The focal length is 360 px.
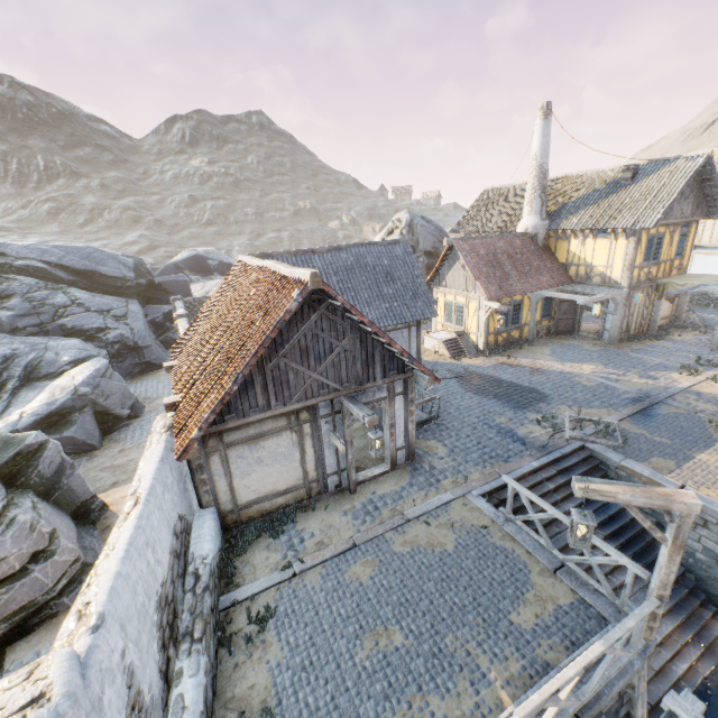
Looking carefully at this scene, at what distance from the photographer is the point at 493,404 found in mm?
13898

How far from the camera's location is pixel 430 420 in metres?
12.6

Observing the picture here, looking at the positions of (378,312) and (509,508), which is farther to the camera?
(378,312)

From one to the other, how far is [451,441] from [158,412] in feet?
39.3

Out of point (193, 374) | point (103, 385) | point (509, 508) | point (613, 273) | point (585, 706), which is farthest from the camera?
point (613, 273)

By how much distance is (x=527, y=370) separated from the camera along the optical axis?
1662 cm

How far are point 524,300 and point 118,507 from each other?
19.6 metres

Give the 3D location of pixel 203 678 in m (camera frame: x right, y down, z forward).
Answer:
(-2.31, 4.74, 5.33)

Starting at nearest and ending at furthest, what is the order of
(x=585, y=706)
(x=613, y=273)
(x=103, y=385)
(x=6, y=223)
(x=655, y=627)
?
(x=585, y=706), (x=655, y=627), (x=103, y=385), (x=613, y=273), (x=6, y=223)

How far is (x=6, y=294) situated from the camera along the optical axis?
17.7 meters

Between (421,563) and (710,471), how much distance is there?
8548mm

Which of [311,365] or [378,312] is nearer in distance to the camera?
[311,365]

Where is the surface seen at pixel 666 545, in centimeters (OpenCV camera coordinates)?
(457, 277, 533)

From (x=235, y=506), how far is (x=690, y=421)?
1453cm

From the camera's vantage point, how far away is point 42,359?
14.4 meters

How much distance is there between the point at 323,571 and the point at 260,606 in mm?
1358

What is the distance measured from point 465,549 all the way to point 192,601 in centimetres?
551

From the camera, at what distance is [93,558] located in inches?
317

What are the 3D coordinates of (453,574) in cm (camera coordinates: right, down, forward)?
(195, 444, 738)

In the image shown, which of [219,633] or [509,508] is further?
[509,508]

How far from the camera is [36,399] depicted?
40.9ft

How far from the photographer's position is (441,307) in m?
21.1

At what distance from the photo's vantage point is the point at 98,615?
3949 mm
